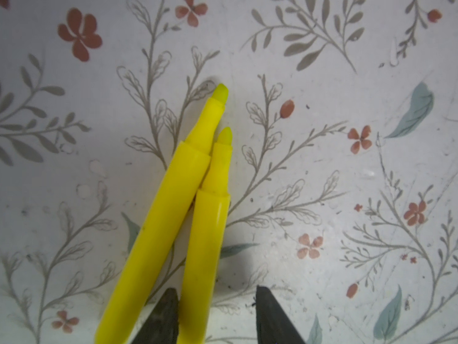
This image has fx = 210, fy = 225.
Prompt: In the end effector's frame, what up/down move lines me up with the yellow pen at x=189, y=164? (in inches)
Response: Up 2.2 in.

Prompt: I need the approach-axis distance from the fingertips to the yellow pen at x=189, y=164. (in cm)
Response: Approximately 1.3 cm.

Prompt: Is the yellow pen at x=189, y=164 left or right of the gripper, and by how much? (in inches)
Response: Left 0.5 in.

